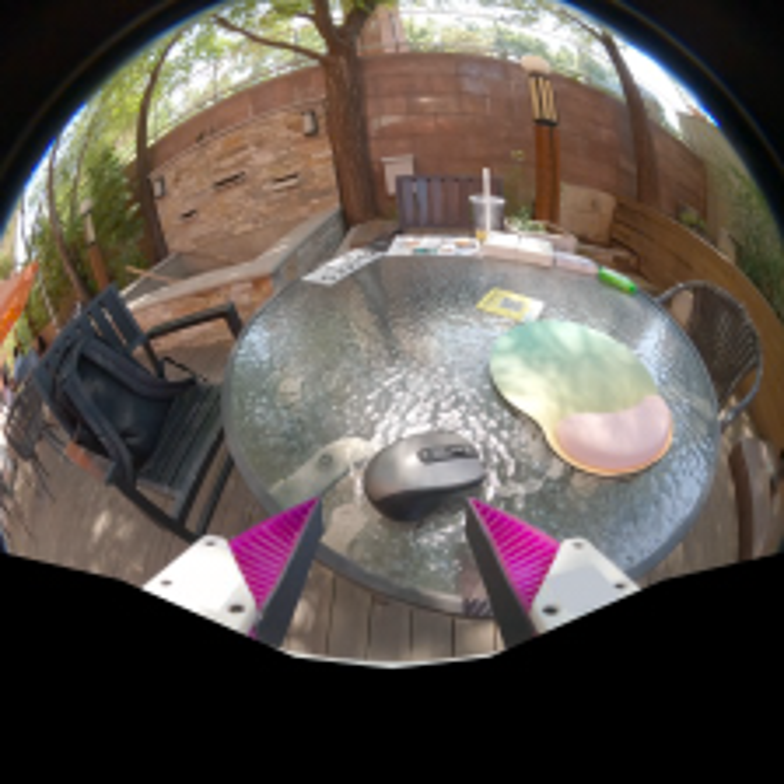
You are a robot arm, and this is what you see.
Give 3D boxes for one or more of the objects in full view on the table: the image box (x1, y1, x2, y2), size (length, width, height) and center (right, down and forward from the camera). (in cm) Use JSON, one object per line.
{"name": "black computer mouse", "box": [364, 430, 486, 522], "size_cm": [8.5, 5.2, 3.2], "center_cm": [2.4, 6.3, 22.3]}

